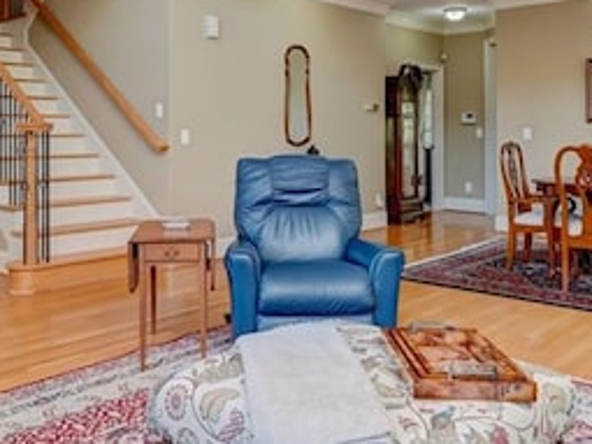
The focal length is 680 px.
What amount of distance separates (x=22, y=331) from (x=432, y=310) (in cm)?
255

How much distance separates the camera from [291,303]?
10.8 feet

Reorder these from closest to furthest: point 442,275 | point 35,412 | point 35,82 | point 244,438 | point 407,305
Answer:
point 244,438 → point 35,412 → point 407,305 → point 442,275 → point 35,82

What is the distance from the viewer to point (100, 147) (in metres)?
6.31

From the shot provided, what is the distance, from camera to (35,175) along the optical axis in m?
4.89

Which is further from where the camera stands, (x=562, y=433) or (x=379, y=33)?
(x=379, y=33)

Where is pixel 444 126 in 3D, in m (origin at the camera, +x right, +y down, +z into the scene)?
(2.14, -1.43, 10.00)

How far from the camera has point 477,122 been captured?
9719 millimetres

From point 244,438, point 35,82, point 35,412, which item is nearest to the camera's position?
point 244,438

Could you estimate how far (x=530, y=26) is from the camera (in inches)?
298

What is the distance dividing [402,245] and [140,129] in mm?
2851

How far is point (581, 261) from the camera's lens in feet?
19.7

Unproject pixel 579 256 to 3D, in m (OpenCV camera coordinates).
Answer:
(2.30, 0.24, 5.89)

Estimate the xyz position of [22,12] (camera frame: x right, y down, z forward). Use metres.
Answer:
(-3.06, -2.33, 7.08)

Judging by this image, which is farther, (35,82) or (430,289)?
(35,82)

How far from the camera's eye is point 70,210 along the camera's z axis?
5564 mm

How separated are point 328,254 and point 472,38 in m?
6.94

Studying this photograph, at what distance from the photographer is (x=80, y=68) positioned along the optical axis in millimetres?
6431

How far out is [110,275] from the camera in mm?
5269

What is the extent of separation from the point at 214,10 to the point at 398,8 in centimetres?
299

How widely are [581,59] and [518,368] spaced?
604 cm

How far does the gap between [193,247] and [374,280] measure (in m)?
0.90

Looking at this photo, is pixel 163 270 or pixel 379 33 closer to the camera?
pixel 163 270
